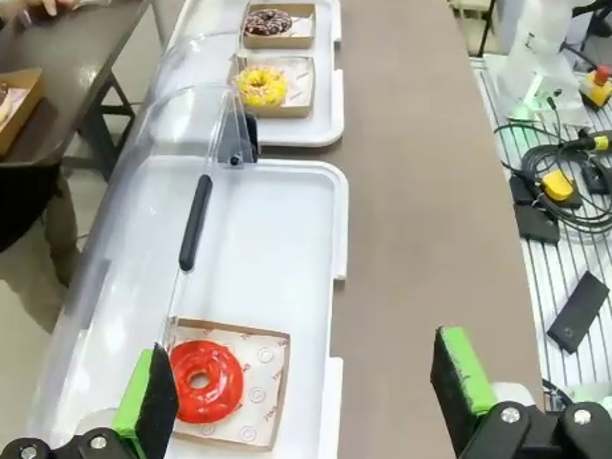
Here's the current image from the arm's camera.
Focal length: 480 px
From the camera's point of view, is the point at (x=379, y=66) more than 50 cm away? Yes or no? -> Yes
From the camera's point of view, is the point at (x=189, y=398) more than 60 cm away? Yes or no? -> No
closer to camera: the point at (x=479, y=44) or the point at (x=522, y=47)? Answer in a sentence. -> Of the two, the point at (x=479, y=44) and the point at (x=522, y=47), the one nearest the camera is the point at (x=522, y=47).
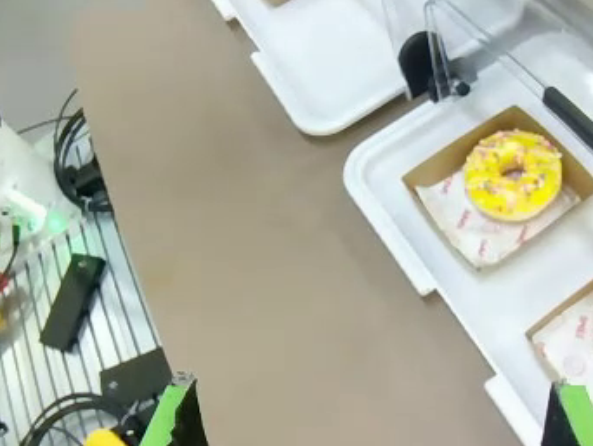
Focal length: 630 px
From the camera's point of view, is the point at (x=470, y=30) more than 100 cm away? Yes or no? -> No
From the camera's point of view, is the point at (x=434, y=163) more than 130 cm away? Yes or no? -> No
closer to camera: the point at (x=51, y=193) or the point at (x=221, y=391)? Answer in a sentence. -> Of the two, the point at (x=51, y=193) and the point at (x=221, y=391), the one nearest the camera is the point at (x=221, y=391).
